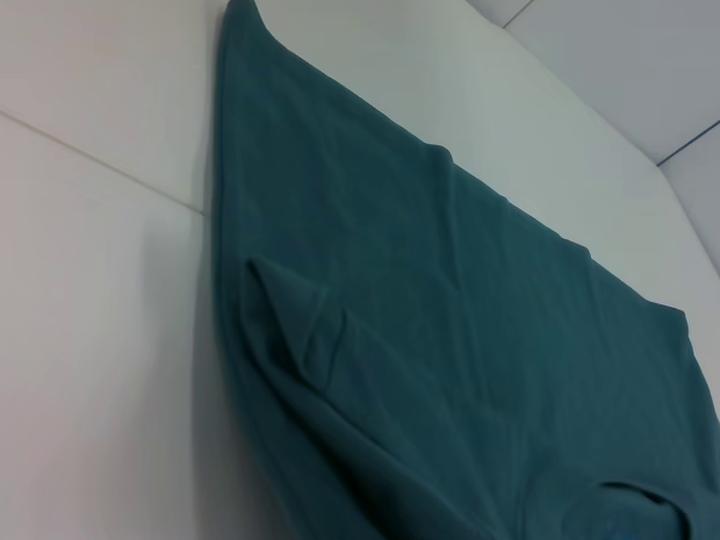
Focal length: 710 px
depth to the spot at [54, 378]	221 mm
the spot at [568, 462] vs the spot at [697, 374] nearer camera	The spot at [568, 462]
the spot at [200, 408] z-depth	251 mm
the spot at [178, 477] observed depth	231 mm
